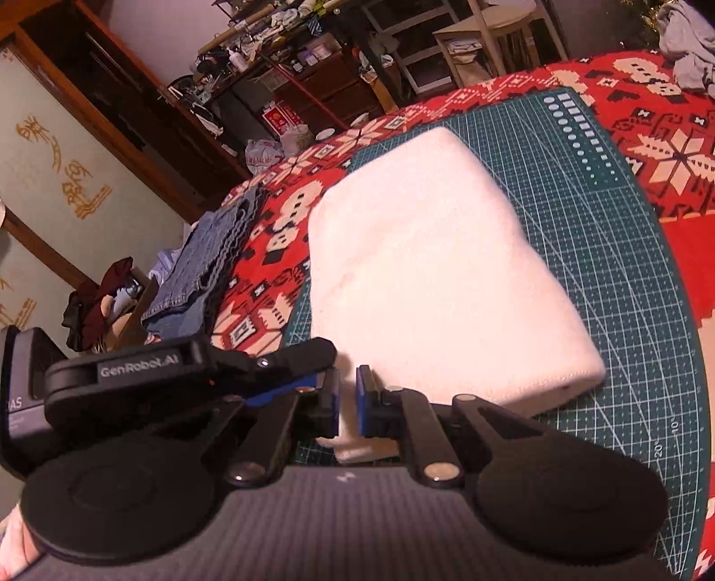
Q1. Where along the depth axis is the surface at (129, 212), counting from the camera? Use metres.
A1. approx. 1.510m

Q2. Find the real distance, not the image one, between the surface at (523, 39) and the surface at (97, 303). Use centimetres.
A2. approx. 228.0cm

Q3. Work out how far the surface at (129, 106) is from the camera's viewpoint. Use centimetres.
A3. approx. 199.0cm

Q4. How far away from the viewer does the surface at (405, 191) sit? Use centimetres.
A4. approx. 21.4cm

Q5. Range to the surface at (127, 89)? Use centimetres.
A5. approx. 183.9cm

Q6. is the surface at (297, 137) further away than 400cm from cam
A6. no

